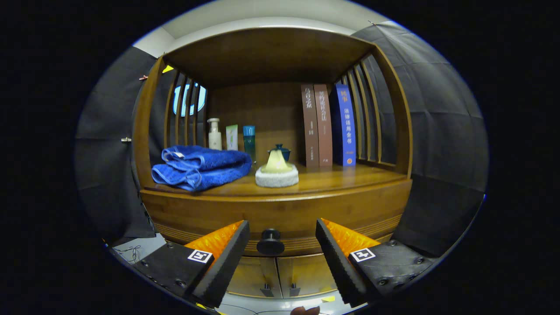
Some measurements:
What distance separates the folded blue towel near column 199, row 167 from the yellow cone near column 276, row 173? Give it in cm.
about 13.0 centimeters
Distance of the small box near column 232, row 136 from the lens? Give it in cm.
about 42.4 centimeters
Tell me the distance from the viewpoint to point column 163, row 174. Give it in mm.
about 203 millimeters
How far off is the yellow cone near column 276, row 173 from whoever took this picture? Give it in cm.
about 22.7 centimeters
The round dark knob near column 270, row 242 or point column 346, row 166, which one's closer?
the round dark knob near column 270, row 242
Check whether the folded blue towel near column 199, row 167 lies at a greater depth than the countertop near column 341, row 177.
no
